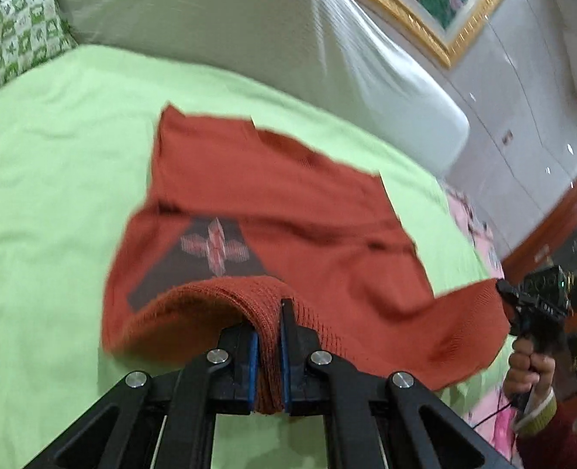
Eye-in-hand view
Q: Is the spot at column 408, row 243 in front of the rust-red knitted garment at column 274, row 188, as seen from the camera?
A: no
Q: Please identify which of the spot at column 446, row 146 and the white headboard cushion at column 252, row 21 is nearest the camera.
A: the white headboard cushion at column 252, row 21
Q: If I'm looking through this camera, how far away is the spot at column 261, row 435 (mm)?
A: 178 mm
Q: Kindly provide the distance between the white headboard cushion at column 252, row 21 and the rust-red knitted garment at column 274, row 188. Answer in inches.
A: 16.2 in
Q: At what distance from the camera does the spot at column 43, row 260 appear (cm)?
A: 16.0 cm
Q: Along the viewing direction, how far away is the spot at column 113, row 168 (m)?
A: 0.267 m
